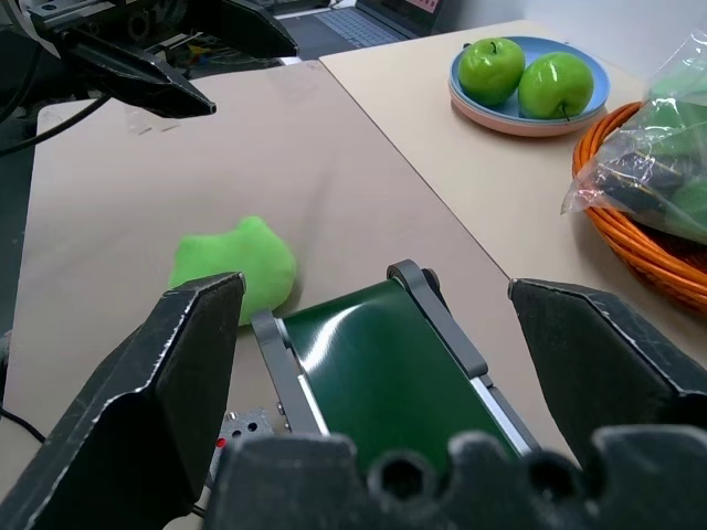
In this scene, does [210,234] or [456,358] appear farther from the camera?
[210,234]

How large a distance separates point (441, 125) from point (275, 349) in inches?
14.67

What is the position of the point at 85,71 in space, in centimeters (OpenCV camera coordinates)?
(-12.1, -8.9, 19.9)

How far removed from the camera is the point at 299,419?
21.5 centimetres

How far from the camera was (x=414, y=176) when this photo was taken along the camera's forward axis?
0.457 m

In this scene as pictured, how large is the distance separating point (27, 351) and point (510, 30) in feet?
2.523

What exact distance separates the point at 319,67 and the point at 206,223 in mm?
316

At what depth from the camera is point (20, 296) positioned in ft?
1.124

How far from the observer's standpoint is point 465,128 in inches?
19.91

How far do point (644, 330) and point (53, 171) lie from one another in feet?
1.701

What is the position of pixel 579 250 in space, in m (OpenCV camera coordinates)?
(0.205, -0.013, 0.383)

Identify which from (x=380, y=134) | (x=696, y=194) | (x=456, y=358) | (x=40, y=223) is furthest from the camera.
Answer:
(x=380, y=134)

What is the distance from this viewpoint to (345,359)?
24.1cm

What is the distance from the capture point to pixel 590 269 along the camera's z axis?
368 mm

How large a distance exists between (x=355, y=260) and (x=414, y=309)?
121mm

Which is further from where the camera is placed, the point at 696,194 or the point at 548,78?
the point at 548,78

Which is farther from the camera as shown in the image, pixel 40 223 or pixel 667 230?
pixel 40 223

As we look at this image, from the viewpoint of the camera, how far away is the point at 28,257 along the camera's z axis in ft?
1.206

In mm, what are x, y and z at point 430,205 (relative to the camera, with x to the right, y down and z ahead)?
(81, -57, 427)

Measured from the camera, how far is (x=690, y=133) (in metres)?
0.306

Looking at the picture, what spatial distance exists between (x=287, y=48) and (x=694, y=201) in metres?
0.293

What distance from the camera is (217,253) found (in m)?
0.326

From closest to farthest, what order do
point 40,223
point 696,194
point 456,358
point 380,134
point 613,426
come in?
point 613,426
point 456,358
point 696,194
point 40,223
point 380,134
